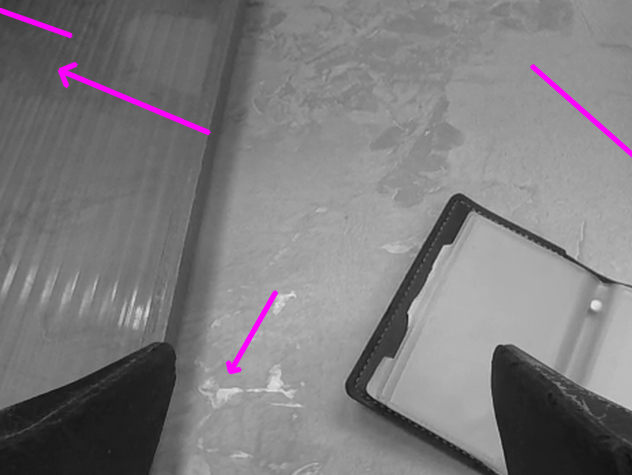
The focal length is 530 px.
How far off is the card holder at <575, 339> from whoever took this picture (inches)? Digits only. 8.3
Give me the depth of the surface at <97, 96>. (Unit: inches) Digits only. 12.8
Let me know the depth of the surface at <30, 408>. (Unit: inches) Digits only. 3.8
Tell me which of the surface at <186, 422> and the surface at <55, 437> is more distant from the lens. surface at <186, 422>
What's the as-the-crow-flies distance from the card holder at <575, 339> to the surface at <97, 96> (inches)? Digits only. 11.3
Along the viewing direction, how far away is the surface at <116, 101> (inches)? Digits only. 12.6
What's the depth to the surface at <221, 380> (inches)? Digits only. 9.1
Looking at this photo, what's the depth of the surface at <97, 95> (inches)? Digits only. 12.8
